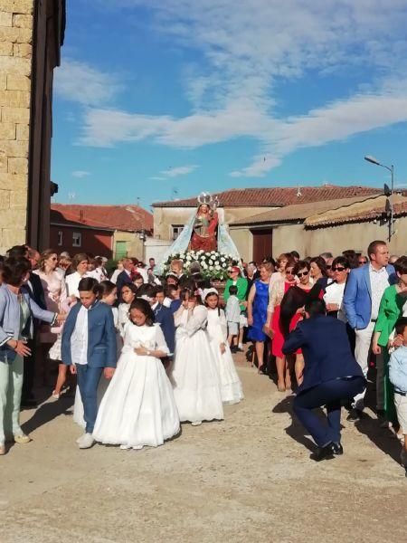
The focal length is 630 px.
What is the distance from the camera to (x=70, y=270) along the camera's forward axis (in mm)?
9625

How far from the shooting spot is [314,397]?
5.65m

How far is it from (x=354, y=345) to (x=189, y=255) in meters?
8.75

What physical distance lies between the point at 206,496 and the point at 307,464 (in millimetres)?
1254

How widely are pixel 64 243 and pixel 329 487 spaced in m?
45.6

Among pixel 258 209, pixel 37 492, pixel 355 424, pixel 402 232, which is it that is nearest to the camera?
pixel 37 492

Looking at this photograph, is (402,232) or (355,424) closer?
(355,424)

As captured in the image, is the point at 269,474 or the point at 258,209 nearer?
the point at 269,474

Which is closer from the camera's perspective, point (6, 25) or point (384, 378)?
point (384, 378)

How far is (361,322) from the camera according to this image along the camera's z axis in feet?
24.1

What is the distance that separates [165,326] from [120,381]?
1061 mm

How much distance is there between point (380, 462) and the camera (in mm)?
5719

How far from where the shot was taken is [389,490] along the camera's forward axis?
4.96 metres

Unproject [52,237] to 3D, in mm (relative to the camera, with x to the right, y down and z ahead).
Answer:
(-11680, -2615, 48625)

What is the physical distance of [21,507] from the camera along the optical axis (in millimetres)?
4508

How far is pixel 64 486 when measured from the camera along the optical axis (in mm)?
4949

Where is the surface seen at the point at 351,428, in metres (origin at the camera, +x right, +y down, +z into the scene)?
(1.62, 1.72, 6.91)

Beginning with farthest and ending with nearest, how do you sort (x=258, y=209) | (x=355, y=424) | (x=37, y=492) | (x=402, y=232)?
1. (x=258, y=209)
2. (x=402, y=232)
3. (x=355, y=424)
4. (x=37, y=492)

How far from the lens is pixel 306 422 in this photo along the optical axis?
567cm

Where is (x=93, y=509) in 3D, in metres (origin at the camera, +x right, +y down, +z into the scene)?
(-0.78, 1.68, 4.47)

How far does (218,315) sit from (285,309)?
0.94 meters

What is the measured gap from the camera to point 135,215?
5812 cm

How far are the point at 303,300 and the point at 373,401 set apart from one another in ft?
5.20
